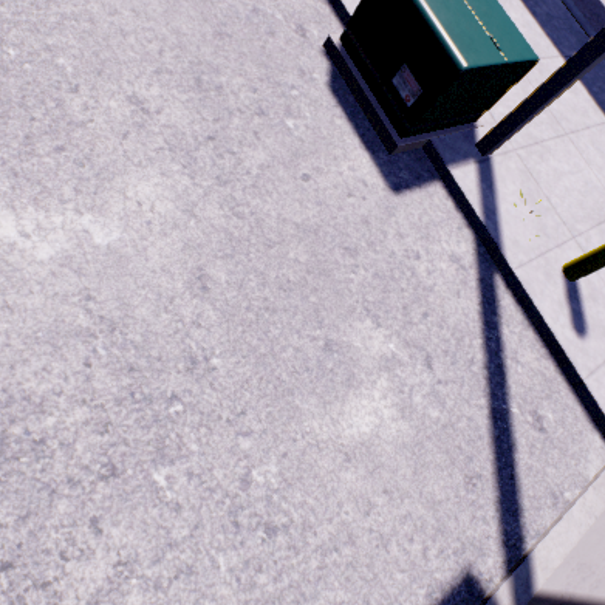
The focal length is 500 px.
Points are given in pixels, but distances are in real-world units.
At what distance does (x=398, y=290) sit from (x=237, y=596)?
2.67 metres

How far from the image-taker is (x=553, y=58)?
283 inches

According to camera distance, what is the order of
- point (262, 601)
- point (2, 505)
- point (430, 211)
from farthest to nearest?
point (430, 211), point (262, 601), point (2, 505)

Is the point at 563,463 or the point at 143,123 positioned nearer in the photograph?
the point at 143,123

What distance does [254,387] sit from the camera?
3.63m

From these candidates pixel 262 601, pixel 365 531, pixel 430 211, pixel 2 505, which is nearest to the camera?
pixel 2 505

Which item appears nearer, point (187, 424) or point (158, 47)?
point (187, 424)

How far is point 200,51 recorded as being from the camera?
4584 mm

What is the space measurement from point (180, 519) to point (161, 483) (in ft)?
0.79

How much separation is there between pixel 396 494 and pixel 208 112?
3.55 m

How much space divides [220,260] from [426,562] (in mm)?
2691

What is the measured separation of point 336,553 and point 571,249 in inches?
166

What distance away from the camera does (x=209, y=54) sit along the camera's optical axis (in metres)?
4.62

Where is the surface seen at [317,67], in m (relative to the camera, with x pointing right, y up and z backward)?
(0.16, 2.55, -5.18)

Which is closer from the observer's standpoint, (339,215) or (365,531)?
(365,531)

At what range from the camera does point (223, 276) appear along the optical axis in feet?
12.6

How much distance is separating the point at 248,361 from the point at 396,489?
1473 mm

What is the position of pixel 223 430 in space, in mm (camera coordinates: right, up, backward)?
(-536, -857, -3432)

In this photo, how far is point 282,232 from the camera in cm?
421

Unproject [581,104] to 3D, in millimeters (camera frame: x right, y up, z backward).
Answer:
(4049, 2902, -6987)

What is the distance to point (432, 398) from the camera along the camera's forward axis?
13.9 feet

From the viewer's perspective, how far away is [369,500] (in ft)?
12.1

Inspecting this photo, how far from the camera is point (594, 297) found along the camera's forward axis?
541 cm
